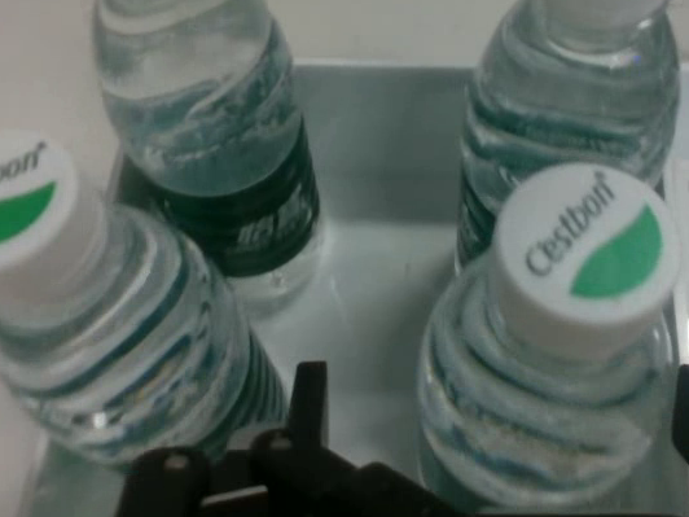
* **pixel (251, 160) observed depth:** 24.5 cm.
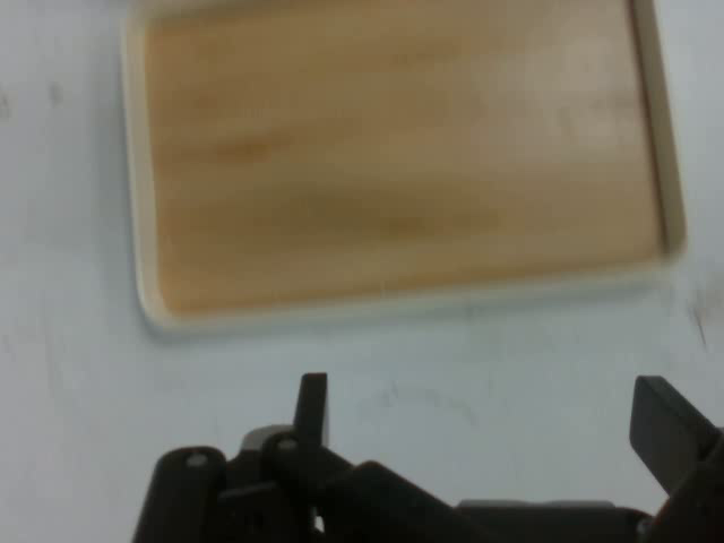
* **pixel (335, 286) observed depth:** 37.7 cm.
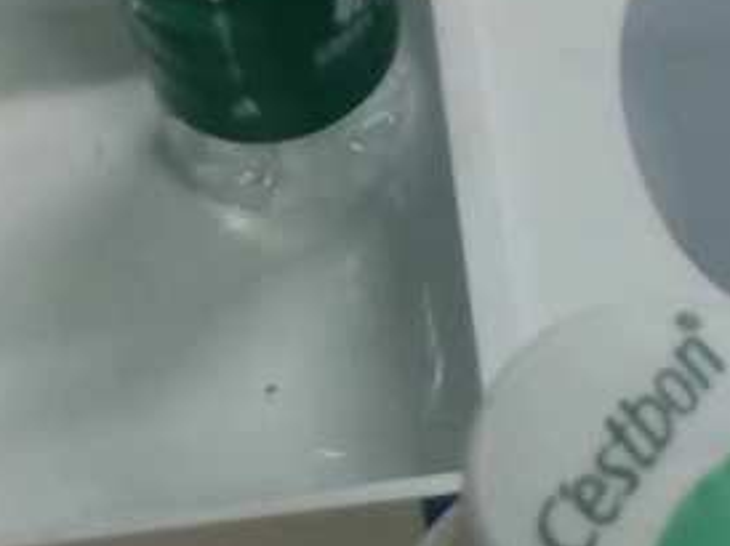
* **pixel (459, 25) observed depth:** 31.9 cm.
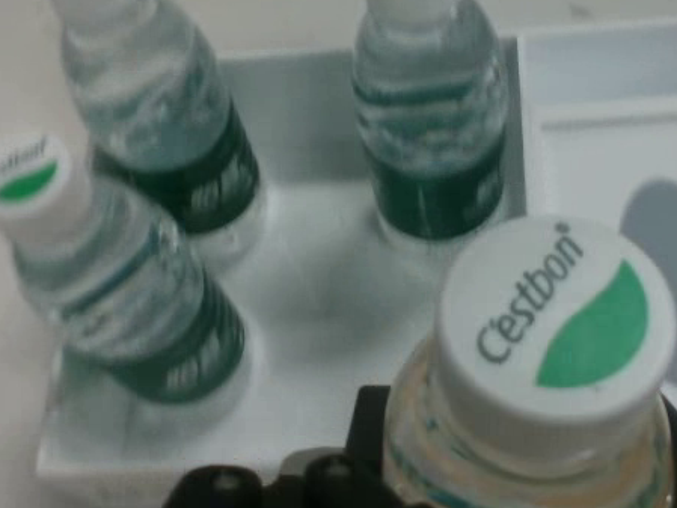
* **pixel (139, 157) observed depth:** 36.7 cm.
